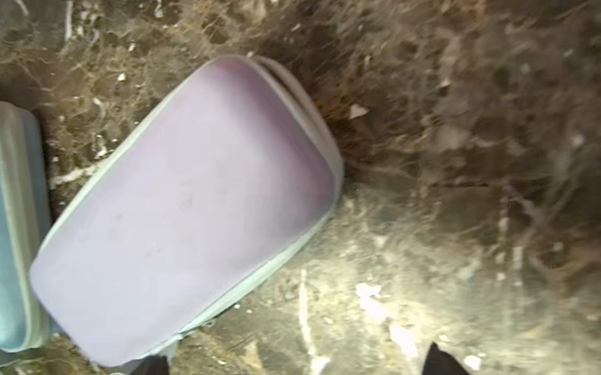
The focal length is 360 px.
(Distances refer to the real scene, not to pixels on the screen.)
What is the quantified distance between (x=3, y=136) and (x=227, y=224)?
0.211 m

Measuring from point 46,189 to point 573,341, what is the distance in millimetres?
331

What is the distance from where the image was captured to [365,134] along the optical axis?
0.167 metres

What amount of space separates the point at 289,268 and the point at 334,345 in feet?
0.138

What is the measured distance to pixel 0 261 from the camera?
9.82 inches

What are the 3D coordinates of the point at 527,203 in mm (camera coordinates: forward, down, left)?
(143, 5, -88)

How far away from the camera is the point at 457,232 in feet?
0.511

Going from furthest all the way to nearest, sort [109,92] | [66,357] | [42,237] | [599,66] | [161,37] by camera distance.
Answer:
[66,357], [42,237], [109,92], [161,37], [599,66]

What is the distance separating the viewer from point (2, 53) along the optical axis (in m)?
0.288

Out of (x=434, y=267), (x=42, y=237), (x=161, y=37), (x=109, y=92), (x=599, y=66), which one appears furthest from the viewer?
(x=42, y=237)

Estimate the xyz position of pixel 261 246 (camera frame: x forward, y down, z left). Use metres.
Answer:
(0.144, 0.021, 0.016)

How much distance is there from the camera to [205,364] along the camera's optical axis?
0.228 m

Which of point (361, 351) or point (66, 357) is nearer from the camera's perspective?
point (361, 351)

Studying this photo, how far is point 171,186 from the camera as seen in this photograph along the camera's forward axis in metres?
0.146

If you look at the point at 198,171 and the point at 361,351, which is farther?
the point at 361,351

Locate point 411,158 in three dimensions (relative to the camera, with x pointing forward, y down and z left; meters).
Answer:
(0.160, -0.012, -0.049)

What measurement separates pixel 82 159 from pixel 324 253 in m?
0.193

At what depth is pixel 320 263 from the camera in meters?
0.185

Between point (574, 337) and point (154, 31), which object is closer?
point (574, 337)

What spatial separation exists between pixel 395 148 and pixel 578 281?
0.081m

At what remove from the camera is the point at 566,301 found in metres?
0.142

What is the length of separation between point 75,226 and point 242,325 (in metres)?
0.102

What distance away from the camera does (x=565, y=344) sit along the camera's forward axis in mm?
144
